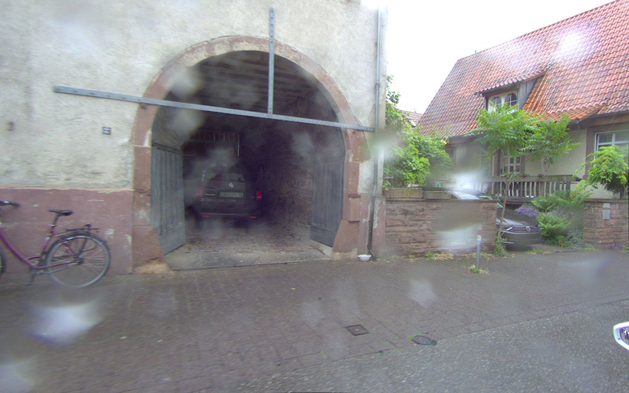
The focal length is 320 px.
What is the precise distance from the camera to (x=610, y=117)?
11.1m

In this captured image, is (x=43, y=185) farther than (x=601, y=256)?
No

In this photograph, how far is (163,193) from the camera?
19.6 ft

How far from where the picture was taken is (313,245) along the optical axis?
7420 mm

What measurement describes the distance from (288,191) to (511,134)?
6.20 m

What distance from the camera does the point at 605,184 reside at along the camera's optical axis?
980 centimetres

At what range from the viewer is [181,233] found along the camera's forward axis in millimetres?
6662

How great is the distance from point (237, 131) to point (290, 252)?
10.0 m

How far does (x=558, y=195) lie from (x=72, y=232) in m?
13.6

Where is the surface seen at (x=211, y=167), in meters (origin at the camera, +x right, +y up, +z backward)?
(-2.72, 0.79, -8.32)

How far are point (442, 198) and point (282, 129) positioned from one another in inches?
210

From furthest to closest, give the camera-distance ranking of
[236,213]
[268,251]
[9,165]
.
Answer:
1. [236,213]
2. [268,251]
3. [9,165]

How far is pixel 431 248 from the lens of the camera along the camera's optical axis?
7371mm

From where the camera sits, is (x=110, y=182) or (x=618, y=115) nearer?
(x=110, y=182)

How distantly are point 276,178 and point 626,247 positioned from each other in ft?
33.8

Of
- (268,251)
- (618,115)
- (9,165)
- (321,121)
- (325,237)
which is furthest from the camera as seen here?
(618,115)

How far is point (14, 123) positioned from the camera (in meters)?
4.30

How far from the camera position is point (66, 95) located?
4.51 m

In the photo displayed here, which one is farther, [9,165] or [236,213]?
[236,213]

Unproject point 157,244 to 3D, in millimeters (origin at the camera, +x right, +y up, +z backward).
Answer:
(-2777, -762, -5603)

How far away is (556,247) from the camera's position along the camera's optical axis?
8997mm

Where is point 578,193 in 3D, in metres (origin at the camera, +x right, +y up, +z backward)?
(8.65, 0.19, -10.65)

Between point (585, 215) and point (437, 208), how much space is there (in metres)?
5.03
